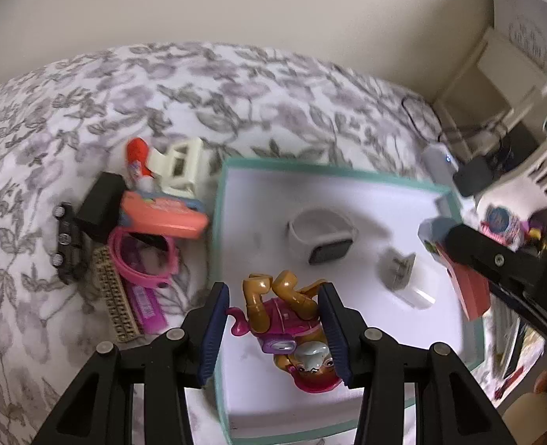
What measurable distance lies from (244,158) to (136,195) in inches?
3.77

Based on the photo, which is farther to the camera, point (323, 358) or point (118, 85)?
point (118, 85)

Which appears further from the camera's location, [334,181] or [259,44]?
[259,44]

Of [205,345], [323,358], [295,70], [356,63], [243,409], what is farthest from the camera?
[356,63]

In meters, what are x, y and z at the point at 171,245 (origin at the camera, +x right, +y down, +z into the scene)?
(-0.080, 0.018, 0.177)

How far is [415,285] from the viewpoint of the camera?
0.188 metres

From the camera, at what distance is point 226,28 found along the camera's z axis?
0.337m

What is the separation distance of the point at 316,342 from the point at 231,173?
0.533 ft

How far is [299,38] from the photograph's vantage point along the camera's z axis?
368 millimetres

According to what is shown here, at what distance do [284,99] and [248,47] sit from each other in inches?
7.00

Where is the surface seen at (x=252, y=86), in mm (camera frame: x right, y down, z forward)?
(-29, -191, 300)

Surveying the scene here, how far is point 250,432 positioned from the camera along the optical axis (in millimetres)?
134

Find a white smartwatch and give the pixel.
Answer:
[322, 234]

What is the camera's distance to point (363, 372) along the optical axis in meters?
0.062

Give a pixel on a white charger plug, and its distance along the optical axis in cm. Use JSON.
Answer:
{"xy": [404, 277], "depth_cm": 19.8}

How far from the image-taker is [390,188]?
0.255 m

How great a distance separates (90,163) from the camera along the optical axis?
20.5 cm

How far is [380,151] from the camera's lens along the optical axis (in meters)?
0.296

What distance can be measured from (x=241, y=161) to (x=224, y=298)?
5.29 inches
